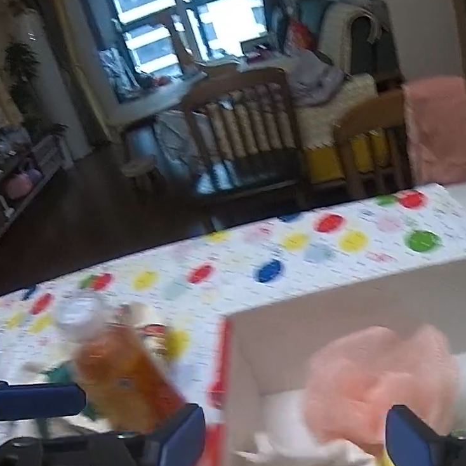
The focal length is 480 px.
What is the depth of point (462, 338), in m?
0.423
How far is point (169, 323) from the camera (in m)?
0.595
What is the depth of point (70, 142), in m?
4.270
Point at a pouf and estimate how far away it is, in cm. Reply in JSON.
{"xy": [378, 379], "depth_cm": 34.0}
